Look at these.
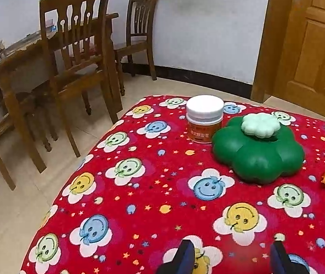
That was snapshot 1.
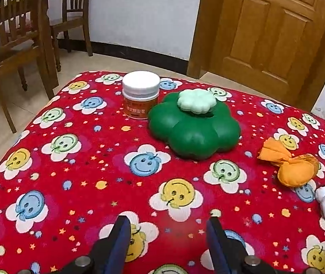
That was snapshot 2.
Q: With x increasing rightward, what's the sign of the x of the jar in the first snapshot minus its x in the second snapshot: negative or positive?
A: positive
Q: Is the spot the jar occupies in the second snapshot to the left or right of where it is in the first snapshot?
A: left
